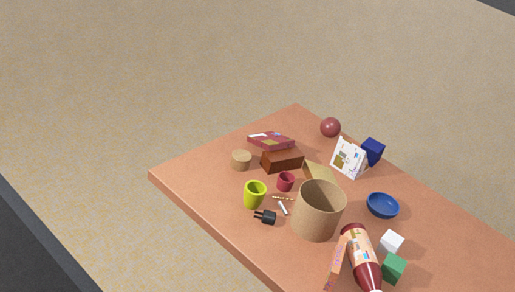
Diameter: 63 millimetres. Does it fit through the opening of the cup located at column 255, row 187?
Nope.
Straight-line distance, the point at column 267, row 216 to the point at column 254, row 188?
75 millimetres.
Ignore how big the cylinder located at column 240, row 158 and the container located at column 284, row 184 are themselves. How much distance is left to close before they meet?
74 millimetres.
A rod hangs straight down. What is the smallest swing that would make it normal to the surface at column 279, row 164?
89°.
